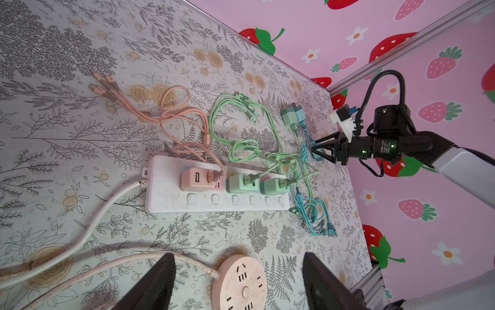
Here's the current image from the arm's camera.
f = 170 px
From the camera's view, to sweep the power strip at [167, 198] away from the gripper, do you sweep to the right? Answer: no
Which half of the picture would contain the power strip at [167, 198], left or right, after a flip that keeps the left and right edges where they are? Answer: left
